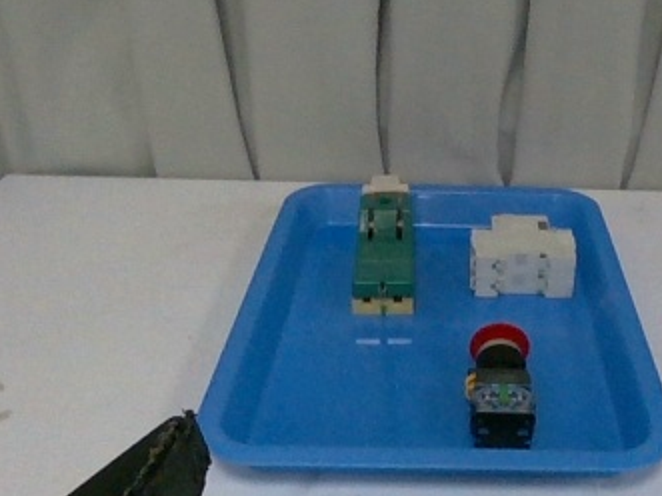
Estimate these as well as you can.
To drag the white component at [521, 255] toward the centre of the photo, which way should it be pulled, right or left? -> Left
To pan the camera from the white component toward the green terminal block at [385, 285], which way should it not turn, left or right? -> Right
